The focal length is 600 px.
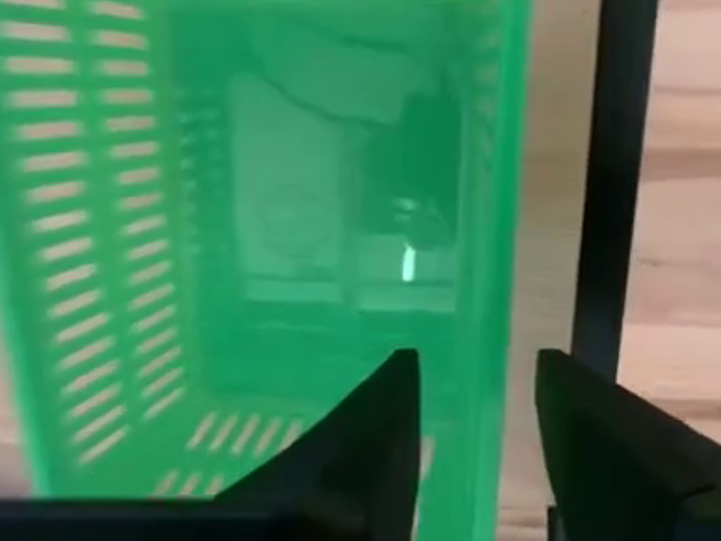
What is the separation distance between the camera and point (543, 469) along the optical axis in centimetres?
35.3

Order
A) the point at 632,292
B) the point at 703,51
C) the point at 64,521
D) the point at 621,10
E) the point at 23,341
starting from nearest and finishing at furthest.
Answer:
the point at 64,521
the point at 621,10
the point at 23,341
the point at 703,51
the point at 632,292

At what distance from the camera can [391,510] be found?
0.069 metres

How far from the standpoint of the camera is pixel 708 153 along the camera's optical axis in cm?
27.9

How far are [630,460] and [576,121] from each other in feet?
0.854

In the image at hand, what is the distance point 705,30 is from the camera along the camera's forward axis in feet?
0.871

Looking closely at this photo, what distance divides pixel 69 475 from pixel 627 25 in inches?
7.54

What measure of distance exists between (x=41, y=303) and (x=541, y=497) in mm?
299

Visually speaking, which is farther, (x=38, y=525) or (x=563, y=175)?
(x=563, y=175)

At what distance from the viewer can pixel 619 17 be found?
4.62 inches

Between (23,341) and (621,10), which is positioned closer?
(621,10)

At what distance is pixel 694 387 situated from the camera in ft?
1.028

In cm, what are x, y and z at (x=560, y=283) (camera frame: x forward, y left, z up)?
(31.8, -11.0, -0.7)

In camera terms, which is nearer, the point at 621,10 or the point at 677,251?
the point at 621,10

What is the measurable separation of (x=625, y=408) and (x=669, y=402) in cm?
28.7

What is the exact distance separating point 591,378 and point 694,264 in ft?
0.828

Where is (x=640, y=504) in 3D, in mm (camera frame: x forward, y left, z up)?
(63, -31, -26)

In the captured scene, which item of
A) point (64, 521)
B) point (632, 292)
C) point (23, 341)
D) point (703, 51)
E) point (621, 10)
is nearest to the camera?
point (64, 521)

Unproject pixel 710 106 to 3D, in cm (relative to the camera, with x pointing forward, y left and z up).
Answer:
(27.3, -17.1, 8.0)

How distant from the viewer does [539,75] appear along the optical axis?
0.959ft

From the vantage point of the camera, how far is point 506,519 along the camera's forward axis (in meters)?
0.369

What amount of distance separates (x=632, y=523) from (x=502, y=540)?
0.347 m

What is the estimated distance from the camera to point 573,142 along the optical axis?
0.296 m
